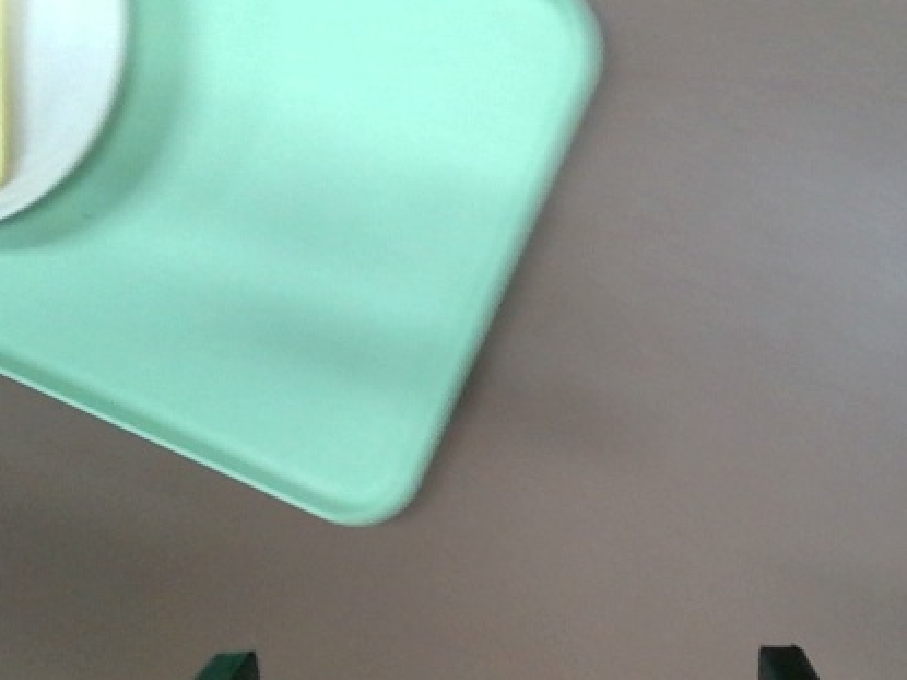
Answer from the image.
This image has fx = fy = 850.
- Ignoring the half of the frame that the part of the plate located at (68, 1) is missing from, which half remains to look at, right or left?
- left
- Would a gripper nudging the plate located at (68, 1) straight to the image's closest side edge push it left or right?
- left
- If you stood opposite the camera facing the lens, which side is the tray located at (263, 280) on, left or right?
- right
